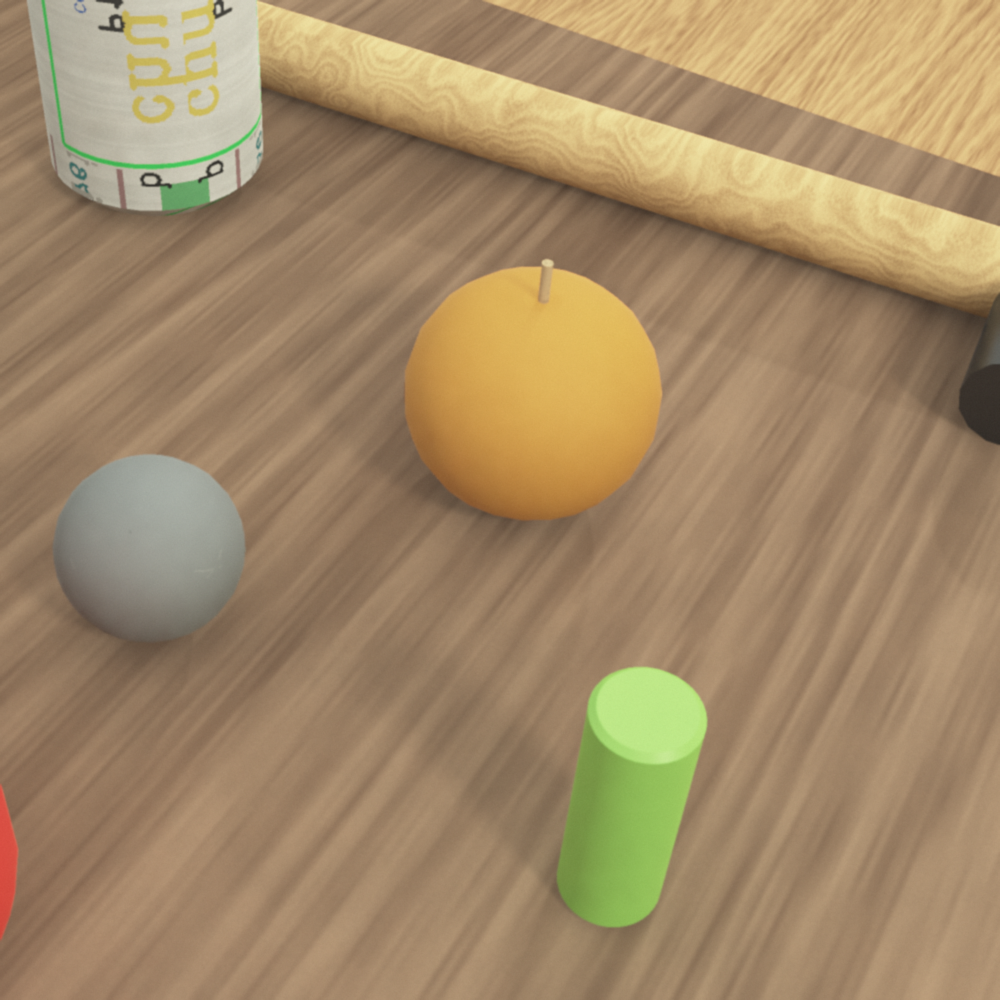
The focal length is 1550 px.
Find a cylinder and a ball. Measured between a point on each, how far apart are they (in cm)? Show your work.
Cylinder: pixel (629, 794), depth: about 26.4 cm
Ball: pixel (149, 548), depth: about 31.0 cm
Offset across the image: about 10.1 cm
Depth offset = 31.0 - 26.4 = 4.6 cm
Total distance = sqrt(offset across the image^2 + depth offset^2) = sqrt(10.1^2 + 4.6^2) = 11.1 cm
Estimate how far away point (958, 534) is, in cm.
37.9
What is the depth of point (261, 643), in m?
0.339
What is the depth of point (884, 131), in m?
1.892
